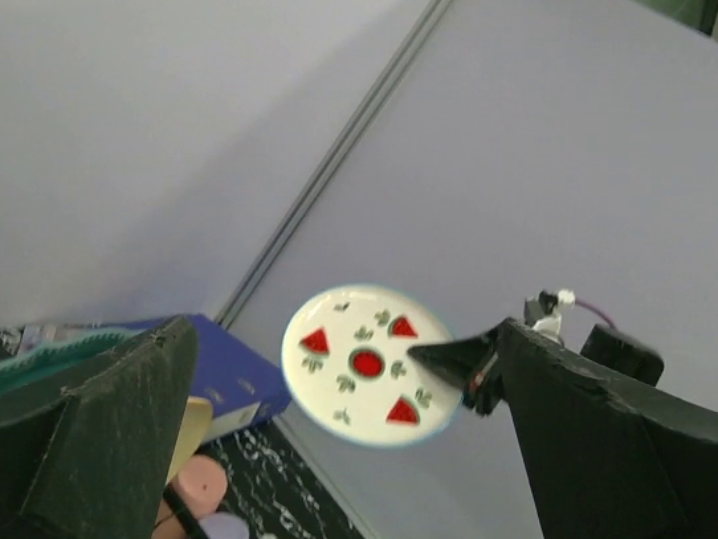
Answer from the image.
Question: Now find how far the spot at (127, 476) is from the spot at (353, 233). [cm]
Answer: 93.4 cm

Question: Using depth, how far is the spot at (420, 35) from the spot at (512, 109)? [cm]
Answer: 23.0 cm

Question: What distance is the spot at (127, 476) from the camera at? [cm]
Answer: 10.4 cm

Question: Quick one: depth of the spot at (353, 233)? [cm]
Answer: 103.1 cm

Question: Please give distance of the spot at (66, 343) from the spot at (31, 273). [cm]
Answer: 53.9 cm

